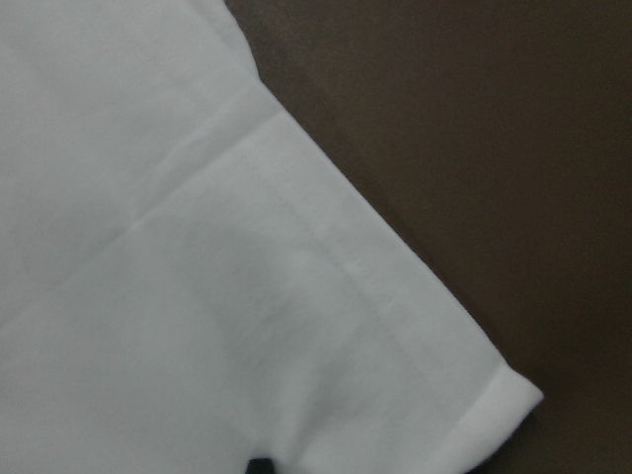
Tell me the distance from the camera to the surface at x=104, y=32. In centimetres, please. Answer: 15.9 cm
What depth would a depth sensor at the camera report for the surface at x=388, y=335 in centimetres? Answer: 14.6 cm
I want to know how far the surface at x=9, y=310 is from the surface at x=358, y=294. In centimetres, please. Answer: 11.3 cm
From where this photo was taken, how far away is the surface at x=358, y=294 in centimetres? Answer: 14.7 cm
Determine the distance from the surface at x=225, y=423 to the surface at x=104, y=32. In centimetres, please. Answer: 13.8 cm
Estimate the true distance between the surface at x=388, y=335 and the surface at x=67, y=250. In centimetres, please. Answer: 10.8 cm
